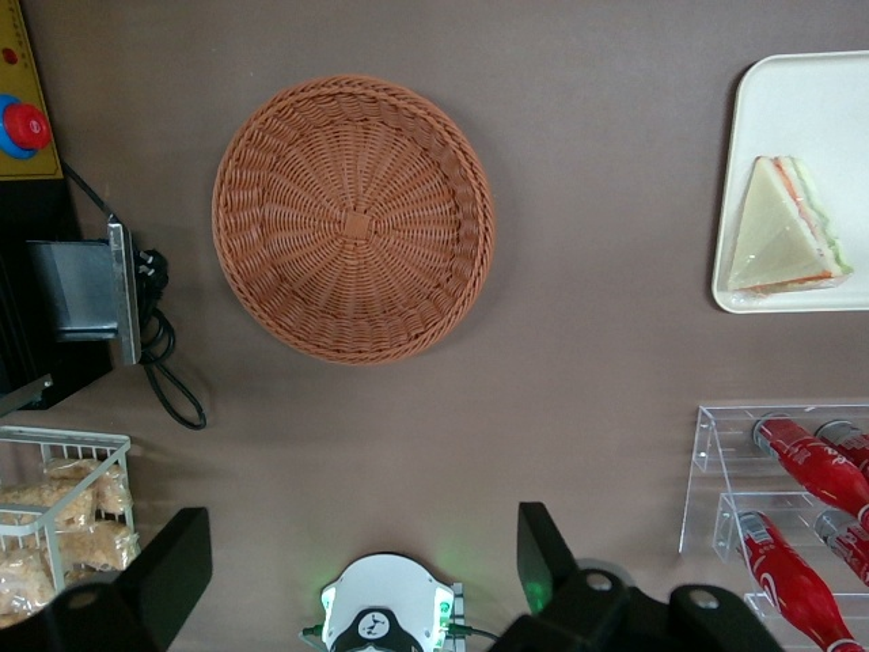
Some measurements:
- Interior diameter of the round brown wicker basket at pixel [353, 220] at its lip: 0.27 meters
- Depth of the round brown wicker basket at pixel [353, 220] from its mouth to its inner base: 0.05 meters
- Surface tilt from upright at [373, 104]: 30 deg
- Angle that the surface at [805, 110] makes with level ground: 0 deg
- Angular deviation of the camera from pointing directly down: 18 deg
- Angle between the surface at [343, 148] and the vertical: 89 deg
